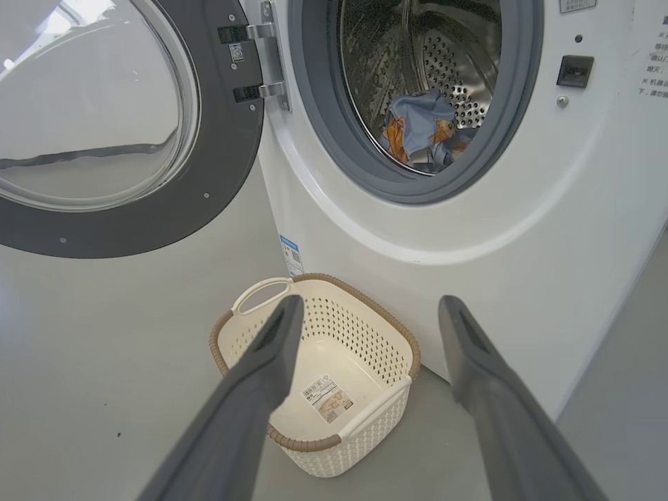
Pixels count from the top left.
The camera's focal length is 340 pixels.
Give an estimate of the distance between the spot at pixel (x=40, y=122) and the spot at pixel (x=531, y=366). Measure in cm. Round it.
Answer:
61
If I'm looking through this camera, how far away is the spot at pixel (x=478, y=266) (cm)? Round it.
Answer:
36
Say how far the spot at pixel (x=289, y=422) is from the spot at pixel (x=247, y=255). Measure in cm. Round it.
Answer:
48
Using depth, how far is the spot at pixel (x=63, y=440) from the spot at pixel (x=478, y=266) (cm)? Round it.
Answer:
65
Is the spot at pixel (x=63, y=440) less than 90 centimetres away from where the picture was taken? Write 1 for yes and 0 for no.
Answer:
1
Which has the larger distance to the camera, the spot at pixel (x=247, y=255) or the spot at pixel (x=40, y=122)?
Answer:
spot at pixel (x=247, y=255)
